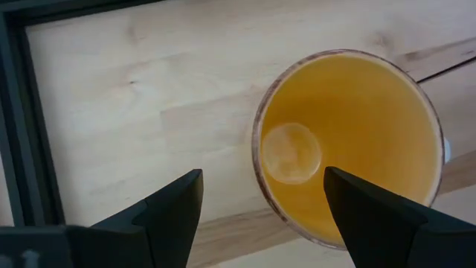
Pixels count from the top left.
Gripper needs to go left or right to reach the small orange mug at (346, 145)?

right

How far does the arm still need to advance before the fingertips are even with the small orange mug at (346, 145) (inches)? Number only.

2.3

